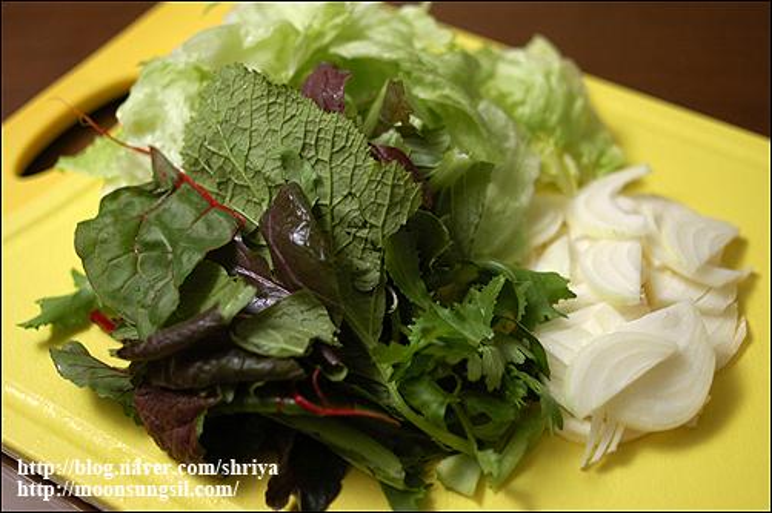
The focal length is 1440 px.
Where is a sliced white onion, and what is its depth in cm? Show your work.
Position in the image: (671, 375)
Opposite edges: (645, 430), (694, 307)
Apparent span = sqrt((694 - 645)**2 + (430 - 307)**2) = 132 px
Physical span ~ 5.0 cm
Distance from the camera = focal length * physical span / apparent span = 1440 * 5.0 / 132 = 54.5 cm
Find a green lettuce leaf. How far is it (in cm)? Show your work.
Position in the image: (551, 112)
Opposite edges: (505, 49), (598, 175)
Apparent span = sqrt((598 - 505)**2 + (175 - 49)**2) = 157 px
Physical span ~ 7.1 cm
Distance from the camera = focal length * physical span / apparent span = 1440 * 7.1 / 157 = 65.1 cm
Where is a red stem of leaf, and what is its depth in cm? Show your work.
Position in the image: (148, 152)
Opposite edges: (57, 99), (245, 221)
Apparent span = sqrt((245 - 57)**2 + (221 - 99)**2) = 224 px
Physical span ~ 9.7 cm
Distance from the camera = focal length * physical span / apparent span = 1440 * 9.7 / 224 = 62.4 cm
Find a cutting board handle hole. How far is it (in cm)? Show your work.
Position in the image: (73, 139)
Opposite edges: (22, 175), (126, 95)
Apparent span = sqrt((126 - 22)**2 + (175 - 95)**2) = 131 px
Physical span ~ 6.3 cm
Distance from the camera = focal length * physical span / apparent span = 1440 * 6.3 / 131 = 69.3 cm
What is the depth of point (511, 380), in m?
0.534
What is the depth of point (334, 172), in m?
0.526
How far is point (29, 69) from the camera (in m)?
0.768
